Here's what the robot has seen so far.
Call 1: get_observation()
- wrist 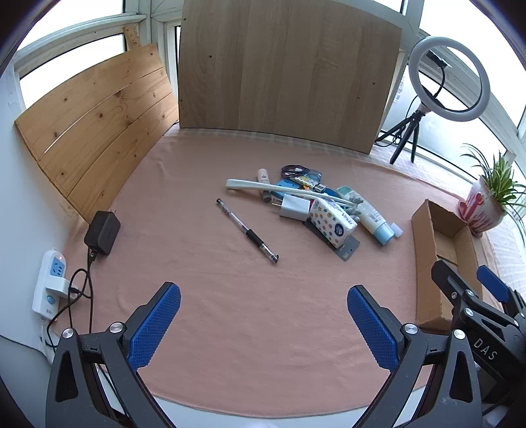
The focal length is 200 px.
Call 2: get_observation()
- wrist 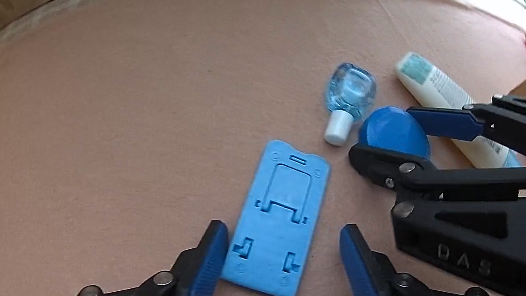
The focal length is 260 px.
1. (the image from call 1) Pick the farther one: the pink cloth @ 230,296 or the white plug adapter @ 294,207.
the white plug adapter
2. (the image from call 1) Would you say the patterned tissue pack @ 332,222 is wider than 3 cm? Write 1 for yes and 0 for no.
1
